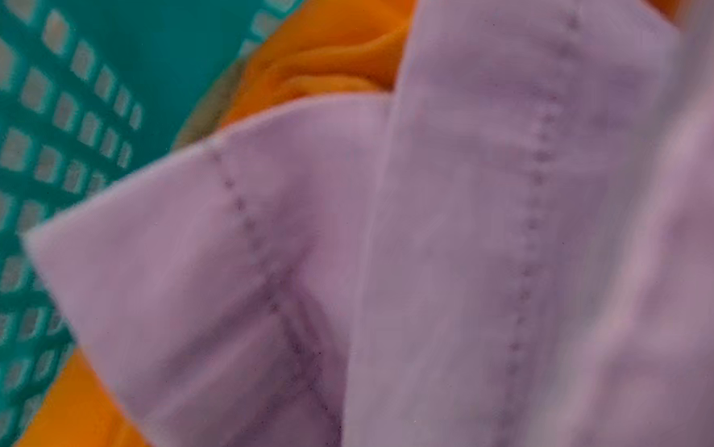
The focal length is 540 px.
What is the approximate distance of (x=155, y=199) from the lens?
82 mm

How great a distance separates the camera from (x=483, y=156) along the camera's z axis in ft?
0.233

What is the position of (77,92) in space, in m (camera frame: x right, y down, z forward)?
(-0.057, -0.025, 0.125)

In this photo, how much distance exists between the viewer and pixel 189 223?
81 millimetres

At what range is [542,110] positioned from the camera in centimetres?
7.0

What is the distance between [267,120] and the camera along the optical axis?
8.2 cm

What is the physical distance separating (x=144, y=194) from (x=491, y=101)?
0.050m

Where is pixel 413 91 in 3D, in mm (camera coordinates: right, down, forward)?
(8, -15, 70)

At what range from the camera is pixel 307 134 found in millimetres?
82

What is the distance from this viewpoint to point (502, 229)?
0.233 ft

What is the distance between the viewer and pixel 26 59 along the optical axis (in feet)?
0.347

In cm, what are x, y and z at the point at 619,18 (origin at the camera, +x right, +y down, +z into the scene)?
(3.4, -2.5, 6.9)

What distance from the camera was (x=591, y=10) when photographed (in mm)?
68
